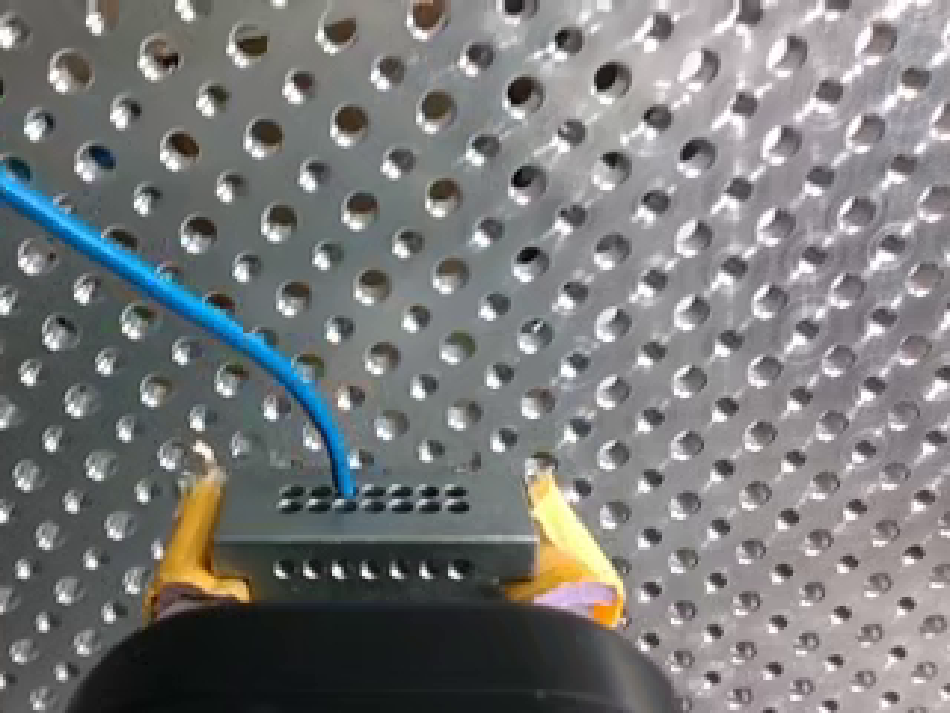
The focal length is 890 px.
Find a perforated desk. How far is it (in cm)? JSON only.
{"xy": [684, 298], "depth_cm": 23.6}
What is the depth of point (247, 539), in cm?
11.3
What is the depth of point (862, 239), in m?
0.225
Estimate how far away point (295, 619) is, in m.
0.083
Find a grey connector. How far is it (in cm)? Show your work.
Location: (375, 551)
Edges: (215, 536), (532, 536)
Span in pixels = 532 − 215 = 317 px
Physical span ≈ 4.0 cm
Distance from the camera = focal length × physical span / span in pixels = 890 × 4.0 / 317 = 11.2 cm
